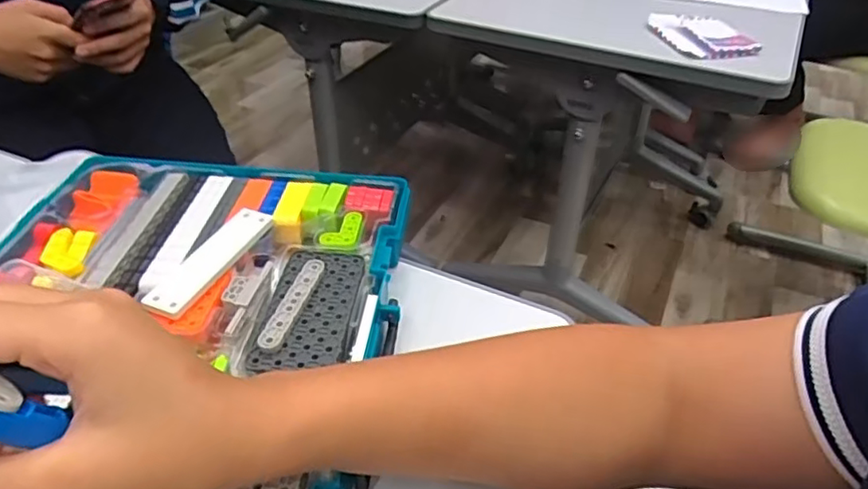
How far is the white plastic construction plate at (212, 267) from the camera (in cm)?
39.1
